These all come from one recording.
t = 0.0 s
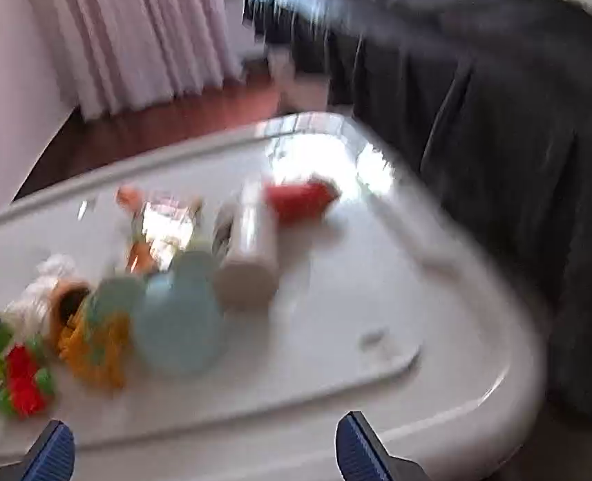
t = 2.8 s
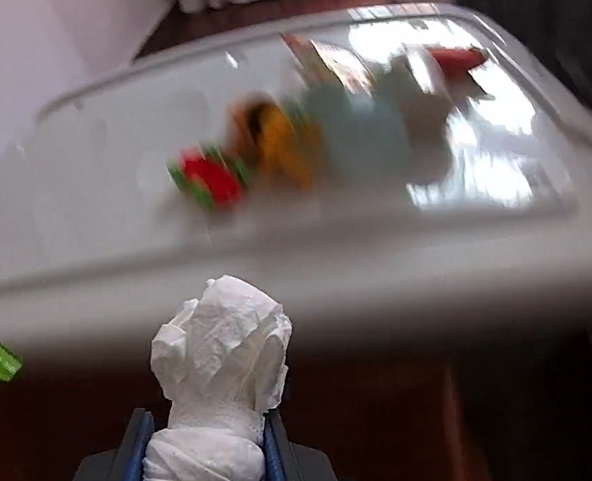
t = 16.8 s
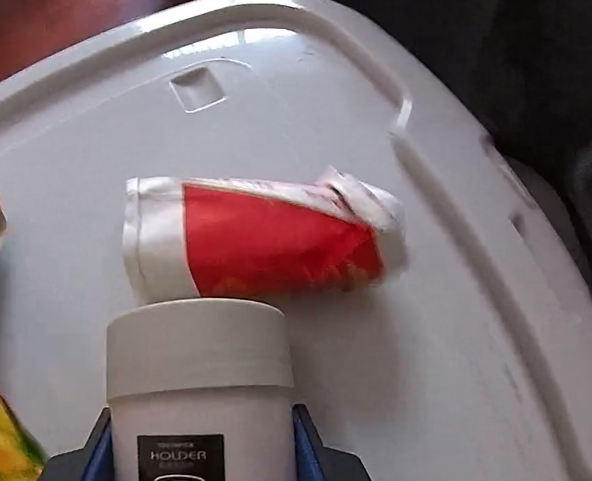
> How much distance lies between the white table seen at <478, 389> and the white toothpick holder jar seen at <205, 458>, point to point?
3.8 inches
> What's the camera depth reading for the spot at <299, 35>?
8.4 inches
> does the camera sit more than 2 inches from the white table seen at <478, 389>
yes
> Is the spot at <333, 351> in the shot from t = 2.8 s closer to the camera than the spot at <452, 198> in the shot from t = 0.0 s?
yes
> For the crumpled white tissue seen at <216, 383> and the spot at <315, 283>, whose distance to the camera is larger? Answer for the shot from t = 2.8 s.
the spot at <315, 283>
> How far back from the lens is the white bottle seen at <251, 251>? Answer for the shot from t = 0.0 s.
10.9 inches
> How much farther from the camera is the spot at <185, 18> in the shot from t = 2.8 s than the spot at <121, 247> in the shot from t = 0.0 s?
59.4 inches
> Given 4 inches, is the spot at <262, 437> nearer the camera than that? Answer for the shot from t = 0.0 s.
no
